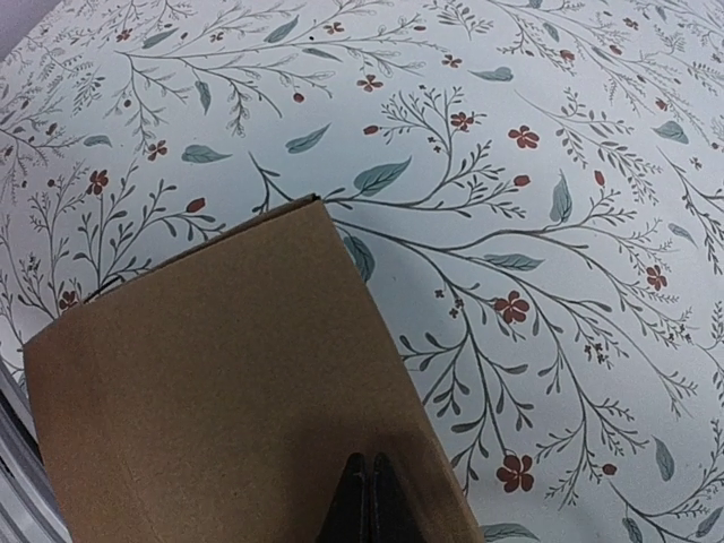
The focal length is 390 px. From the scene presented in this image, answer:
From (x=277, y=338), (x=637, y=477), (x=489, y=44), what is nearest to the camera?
(x=277, y=338)

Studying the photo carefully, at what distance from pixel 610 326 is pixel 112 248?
26.1 cm

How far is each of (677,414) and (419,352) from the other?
141mm

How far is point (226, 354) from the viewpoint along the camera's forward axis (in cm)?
10.5

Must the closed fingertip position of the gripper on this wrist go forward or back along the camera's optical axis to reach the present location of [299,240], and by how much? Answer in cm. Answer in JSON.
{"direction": "forward", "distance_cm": 1.7}

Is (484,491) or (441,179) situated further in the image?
(441,179)

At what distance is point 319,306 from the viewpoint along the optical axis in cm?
10.5

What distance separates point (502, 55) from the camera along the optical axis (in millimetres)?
212

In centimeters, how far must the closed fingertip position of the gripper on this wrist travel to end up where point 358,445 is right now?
0.7

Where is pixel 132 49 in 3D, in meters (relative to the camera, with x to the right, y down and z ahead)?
(-0.188, -0.179, 0.240)

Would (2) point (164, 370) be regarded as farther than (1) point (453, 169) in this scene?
No

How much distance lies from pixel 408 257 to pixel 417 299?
0.020m

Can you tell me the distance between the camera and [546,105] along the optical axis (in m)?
0.198

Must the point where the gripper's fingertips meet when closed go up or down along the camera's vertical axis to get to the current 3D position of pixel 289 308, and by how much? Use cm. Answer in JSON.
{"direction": "up", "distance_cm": 4.2}

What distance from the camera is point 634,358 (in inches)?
5.97

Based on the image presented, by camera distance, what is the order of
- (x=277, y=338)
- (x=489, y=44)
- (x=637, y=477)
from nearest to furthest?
(x=277, y=338) < (x=637, y=477) < (x=489, y=44)

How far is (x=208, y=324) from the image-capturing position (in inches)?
4.29

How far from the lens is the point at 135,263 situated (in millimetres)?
180

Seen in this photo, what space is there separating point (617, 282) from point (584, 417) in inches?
2.70

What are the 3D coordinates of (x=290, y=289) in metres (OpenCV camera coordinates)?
(-0.021, 0.006, 0.107)

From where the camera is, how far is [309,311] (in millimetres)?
105

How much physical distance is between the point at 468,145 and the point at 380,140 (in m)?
0.046

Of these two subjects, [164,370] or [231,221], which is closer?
[164,370]

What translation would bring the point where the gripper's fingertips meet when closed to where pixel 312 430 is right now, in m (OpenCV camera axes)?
(-0.015, -0.010, 0.003)

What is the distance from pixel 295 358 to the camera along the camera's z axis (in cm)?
10.2

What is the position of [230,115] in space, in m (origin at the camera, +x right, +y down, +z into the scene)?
(-0.078, -0.090, 0.206)

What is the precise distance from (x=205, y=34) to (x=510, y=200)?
24.5cm
